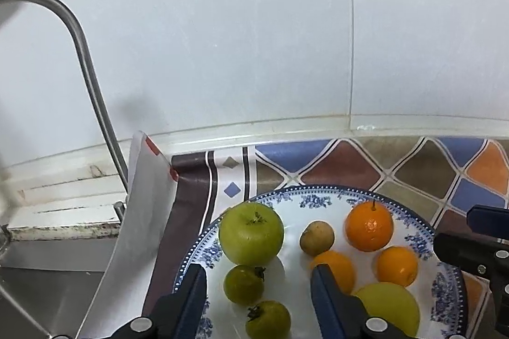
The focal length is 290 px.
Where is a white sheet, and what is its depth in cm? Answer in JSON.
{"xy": [140, 231], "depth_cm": 22.2}
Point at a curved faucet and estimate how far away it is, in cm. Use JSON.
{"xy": [76, 37], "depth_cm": 14.4}
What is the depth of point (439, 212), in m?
0.25
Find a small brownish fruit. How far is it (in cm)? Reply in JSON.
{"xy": [316, 238], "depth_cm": 21.4}
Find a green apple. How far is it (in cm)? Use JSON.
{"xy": [250, 233], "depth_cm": 19.6}
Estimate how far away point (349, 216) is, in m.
0.22
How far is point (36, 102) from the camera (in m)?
0.26
